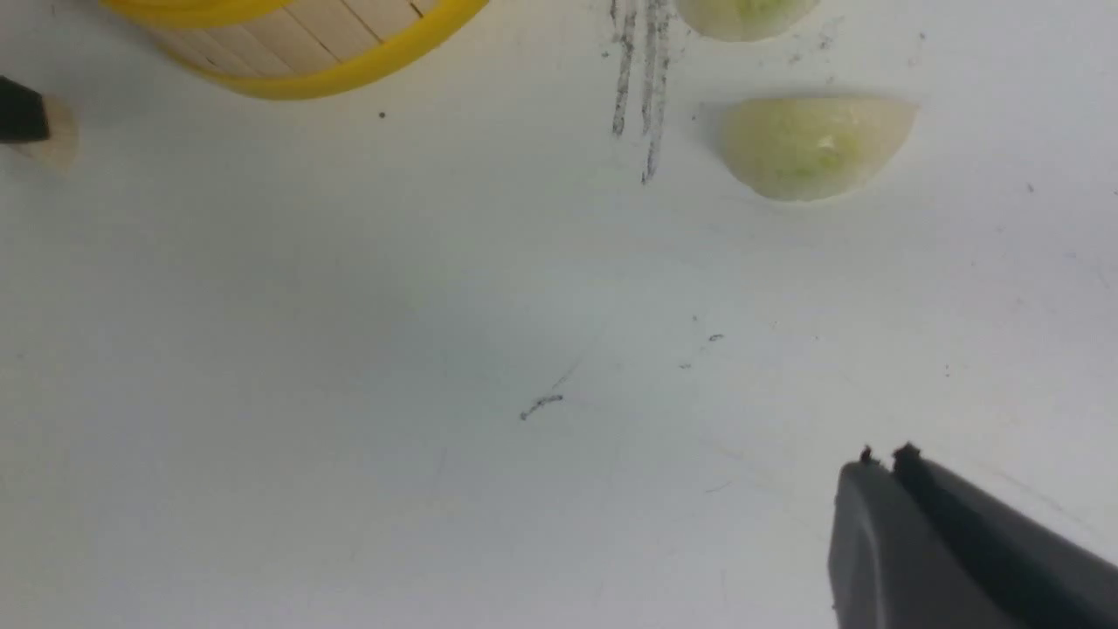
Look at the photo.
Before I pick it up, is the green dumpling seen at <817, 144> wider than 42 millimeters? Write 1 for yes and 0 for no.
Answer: 0
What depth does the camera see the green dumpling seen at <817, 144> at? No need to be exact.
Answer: About 229 millimeters
